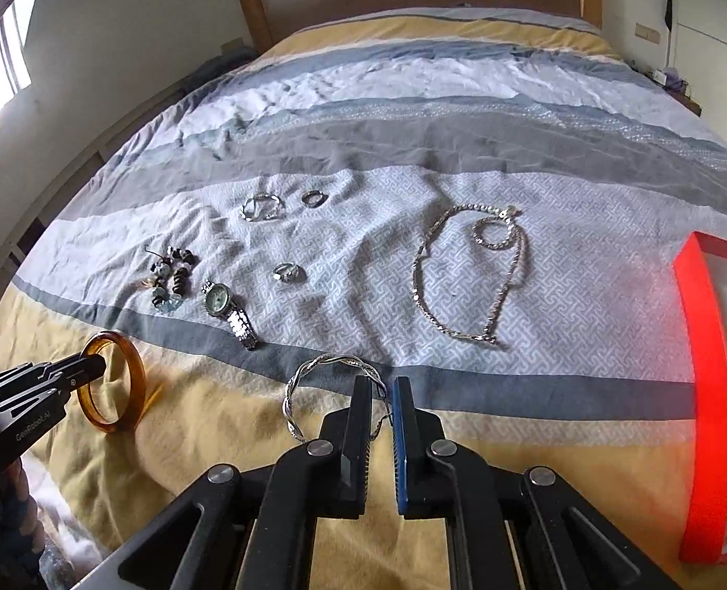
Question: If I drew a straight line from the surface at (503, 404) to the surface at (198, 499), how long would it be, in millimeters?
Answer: approximately 136 millimeters

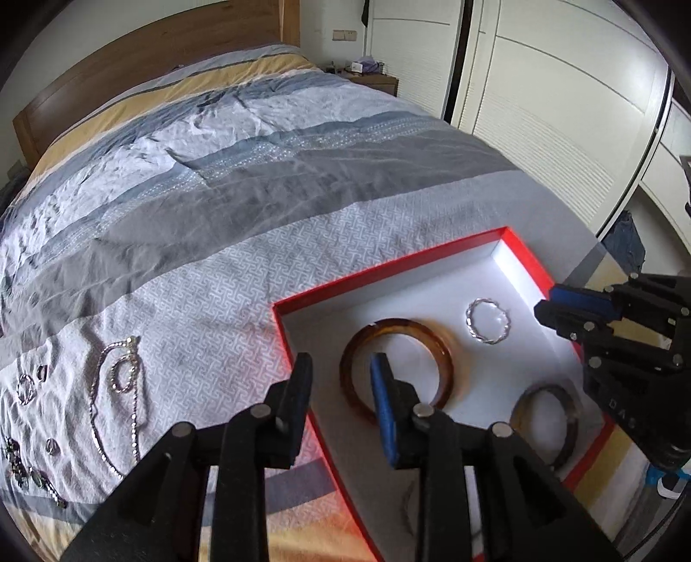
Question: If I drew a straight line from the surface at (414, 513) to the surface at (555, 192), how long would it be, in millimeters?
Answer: approximately 1142 millimeters

